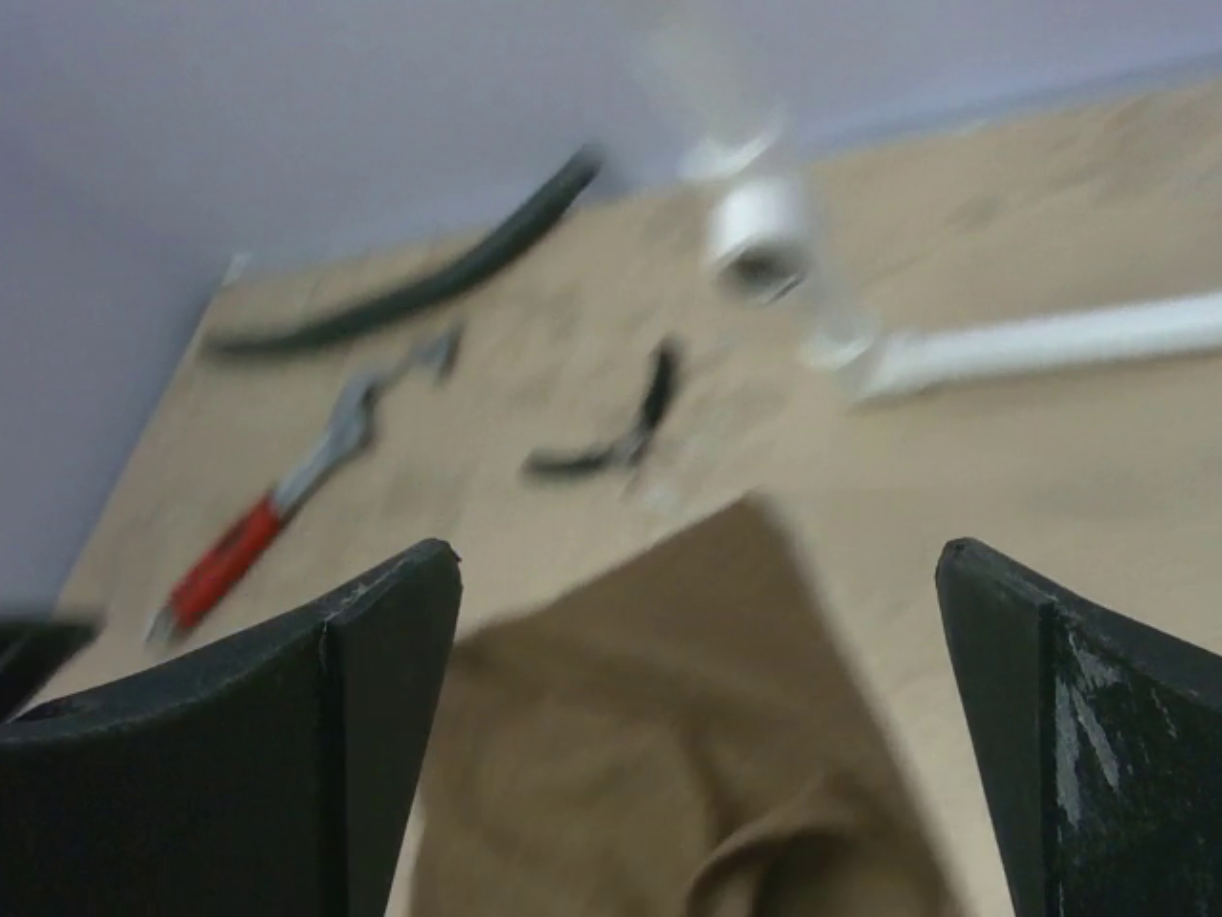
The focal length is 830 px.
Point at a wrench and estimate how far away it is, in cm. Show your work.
Position in the image: (233, 554)
Edge pixels: (151, 622), (441, 334)
Size in the image = sqrt((441 - 151)**2 + (622 - 334)**2) = 409 px
Physical size ~ 28.4 cm
Distance from the camera = focal length * physical size / size in the image = 830 * 28.4 / 409 = 57.6 cm
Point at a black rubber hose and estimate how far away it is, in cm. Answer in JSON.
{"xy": [526, 228], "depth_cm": 59.9}
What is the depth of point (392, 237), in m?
0.70
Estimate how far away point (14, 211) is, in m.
0.68
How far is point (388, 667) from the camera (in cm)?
11.6
